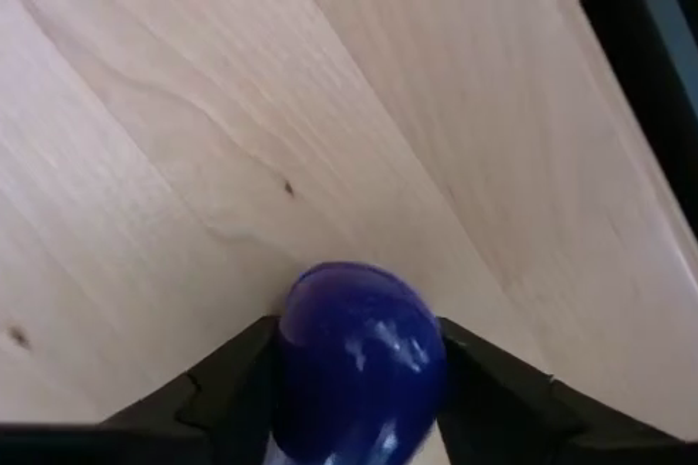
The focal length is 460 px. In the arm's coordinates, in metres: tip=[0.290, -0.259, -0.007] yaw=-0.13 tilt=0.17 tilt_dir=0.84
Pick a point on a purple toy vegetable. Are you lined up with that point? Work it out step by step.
Purple toy vegetable: at (359, 374)
Where the gripper would land: (346, 340)
Offset right in the image ≈ -0.003 m
Offset up in the image ≈ 0.006 m (measured in the arm's xy plane; from this camera angle, the point appears below the landing spot)
Image right, in the arm's axes = (cos(yaw), sin(yaw)) = (cos(-0.13), sin(-0.13)) = (0.992, -0.130)
Image up, in the arm's axes = (-sin(yaw), cos(yaw)) = (0.130, 0.992)
Move = offset right × image right + offset up × image up = -0.003 × (0.992, -0.130) + 0.006 × (0.130, 0.992) = (-0.002, 0.006) m
Target = tip + move = (0.290, -0.259) + (-0.002, 0.006) = (0.288, -0.253) m
Length of the move = √((-0.002)² + 0.006²) = 0.006 m
Lined up (within 0.02 m)? 0.006 < 0.02, so yes
